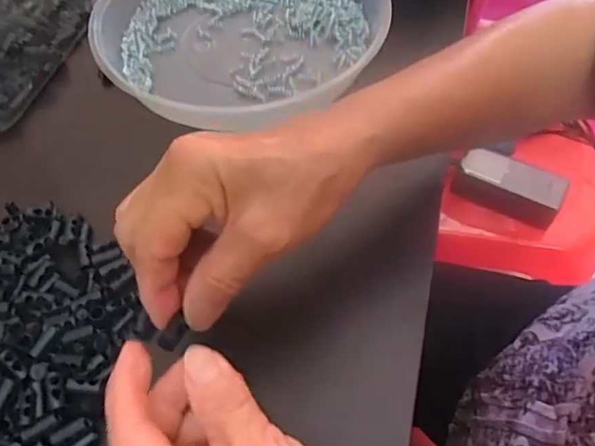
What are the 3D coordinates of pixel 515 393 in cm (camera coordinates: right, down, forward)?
(14.4, 11.3, 35.5)

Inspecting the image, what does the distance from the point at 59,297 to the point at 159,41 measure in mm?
241

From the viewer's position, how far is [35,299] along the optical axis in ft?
1.035

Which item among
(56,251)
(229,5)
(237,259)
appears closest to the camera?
(237,259)

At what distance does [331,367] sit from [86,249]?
0.638 ft

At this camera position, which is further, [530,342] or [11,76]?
[11,76]

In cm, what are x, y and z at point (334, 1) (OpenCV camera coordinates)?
(3.2, -19.6, 46.6)

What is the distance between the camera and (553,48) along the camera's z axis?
0.296m

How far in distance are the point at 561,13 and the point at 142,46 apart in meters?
0.319

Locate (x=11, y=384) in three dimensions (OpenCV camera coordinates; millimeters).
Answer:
(-147, 83, 276)

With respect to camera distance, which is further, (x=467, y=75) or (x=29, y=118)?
(x=29, y=118)

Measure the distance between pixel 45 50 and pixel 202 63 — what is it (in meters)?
0.132

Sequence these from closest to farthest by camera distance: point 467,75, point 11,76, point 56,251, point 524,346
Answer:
point 467,75
point 56,251
point 524,346
point 11,76

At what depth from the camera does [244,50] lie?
1.455 ft

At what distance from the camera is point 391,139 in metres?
0.250

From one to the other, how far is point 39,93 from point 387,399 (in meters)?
0.364

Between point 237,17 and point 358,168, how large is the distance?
28.9cm

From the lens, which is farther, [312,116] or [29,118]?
[29,118]

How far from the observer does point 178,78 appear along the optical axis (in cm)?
43.1

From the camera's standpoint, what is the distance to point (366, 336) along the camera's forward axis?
40.7cm

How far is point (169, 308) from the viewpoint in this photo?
247 mm

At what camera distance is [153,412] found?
237mm

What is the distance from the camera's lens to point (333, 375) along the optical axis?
0.400 metres
